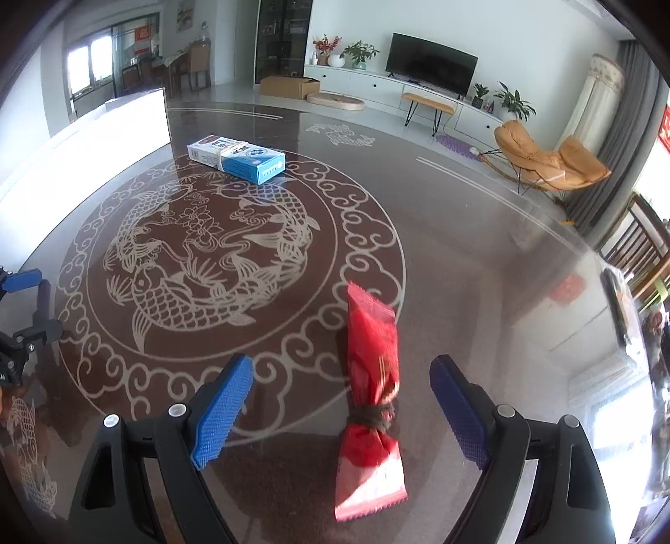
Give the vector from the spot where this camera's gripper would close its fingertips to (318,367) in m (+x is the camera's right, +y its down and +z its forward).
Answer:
(-0.013, 0.010, 0.020)

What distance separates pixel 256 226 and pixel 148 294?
107mm

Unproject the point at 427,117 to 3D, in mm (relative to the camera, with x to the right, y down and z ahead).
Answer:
(839, -1597, 1926)

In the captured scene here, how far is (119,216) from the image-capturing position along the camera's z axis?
0.20 m

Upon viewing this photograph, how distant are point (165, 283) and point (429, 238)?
23.5 centimetres

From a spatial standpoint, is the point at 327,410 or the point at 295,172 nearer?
the point at 327,410

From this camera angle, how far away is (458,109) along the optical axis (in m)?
1.75

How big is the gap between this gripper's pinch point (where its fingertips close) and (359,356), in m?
0.01

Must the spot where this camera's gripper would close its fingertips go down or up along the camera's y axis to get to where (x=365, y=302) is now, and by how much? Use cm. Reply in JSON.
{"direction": "up", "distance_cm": 2.9}

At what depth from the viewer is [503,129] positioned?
1.32m

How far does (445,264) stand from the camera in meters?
0.22

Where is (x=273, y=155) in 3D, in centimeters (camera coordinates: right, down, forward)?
(-7.0, -14.4, 24.6)

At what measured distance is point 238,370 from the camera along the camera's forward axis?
9.8cm

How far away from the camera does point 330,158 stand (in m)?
0.31

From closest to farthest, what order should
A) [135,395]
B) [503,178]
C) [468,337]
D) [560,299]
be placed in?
[135,395] → [468,337] → [560,299] → [503,178]

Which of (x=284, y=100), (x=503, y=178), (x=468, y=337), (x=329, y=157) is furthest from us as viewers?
(x=284, y=100)

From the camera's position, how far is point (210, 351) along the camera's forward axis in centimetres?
14.3

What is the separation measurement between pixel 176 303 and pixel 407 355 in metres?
0.16

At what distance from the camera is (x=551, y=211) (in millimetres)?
1479

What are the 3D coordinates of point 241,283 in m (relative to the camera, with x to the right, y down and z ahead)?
(-0.068, -0.003, 0.174)

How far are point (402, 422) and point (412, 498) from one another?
0.05 m

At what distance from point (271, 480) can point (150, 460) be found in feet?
0.25

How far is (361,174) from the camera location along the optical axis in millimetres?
291

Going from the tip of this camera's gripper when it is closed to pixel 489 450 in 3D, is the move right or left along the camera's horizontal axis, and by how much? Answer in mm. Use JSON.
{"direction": "right", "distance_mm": 42}

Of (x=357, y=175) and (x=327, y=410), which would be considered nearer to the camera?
(x=327, y=410)

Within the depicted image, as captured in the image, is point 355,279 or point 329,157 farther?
point 329,157

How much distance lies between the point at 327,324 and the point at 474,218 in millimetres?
235
